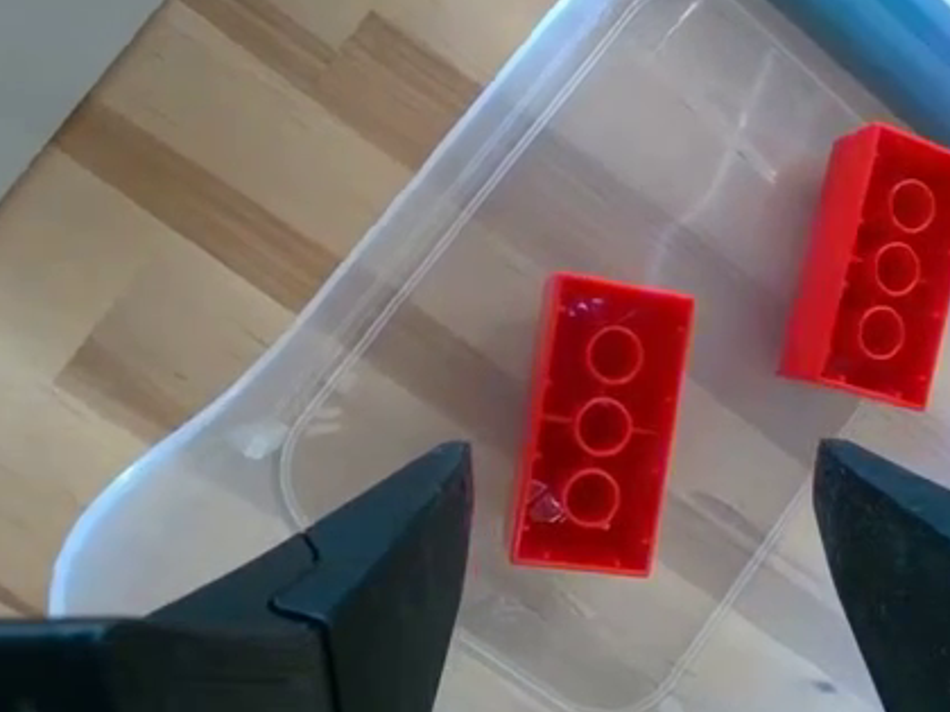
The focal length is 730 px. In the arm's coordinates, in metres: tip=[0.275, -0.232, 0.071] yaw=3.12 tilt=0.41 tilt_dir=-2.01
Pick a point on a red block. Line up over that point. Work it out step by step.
Red block: at (901, 184)
Going straight down, the gripper lands at: (586, 433)
Offset right in the image ≈ 0.079 m
Offset up in the image ≈ 0.060 m
Image right, in the arm's axes = (cos(yaw), sin(yaw)) = (cos(3.12), sin(3.12)) = (-1.000, 0.022)
Image up, in the arm's axes = (-sin(yaw), cos(yaw)) = (-0.022, -1.000)
Move = offset right × image right + offset up × image up = 0.079 × (-1.000, 0.022) + 0.060 × (-0.022, -1.000) = (-0.080, -0.058) m
New position = tip + move = (0.275, -0.232) + (-0.080, -0.058) = (0.195, -0.290) m
Distance to move = √((-0.080)² + (-0.058)²) = 0.099 m
Already lined up (within 0.02 m)? 0.099 ≥ 0.02, so no
